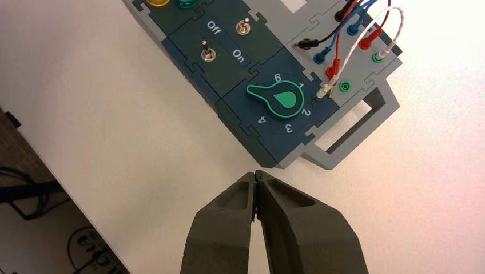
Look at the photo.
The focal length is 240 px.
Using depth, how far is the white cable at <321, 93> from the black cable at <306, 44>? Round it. A straight line from the white cable at <321, 93> to the black cable at <306, 44> would be 6 cm long.
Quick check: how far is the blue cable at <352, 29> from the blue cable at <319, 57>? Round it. Straight-line distance, the blue cable at <352, 29> to the blue cable at <319, 57>: 6 cm.
